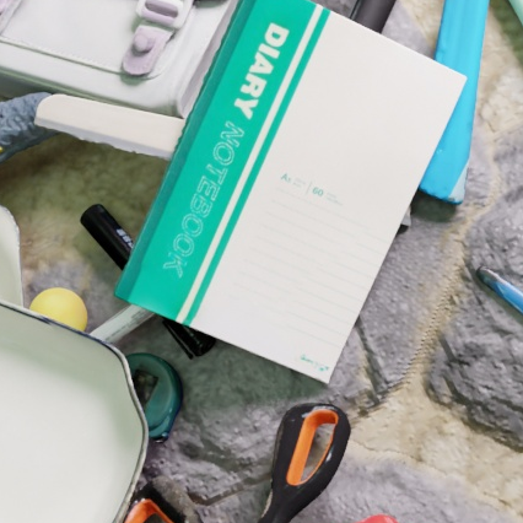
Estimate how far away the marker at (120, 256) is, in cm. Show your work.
Opposite edges: (87, 208), (207, 353)
True span parallel to the image plane ≈ 12.7 cm
Span in the image = √((207 − 87)² + (353 − 208)²) = 188 px
Focal length ≈ 1130 px
Distance = focal length × true span / span in the image = 1130 × 12.7 / 188 = 76.3 cm
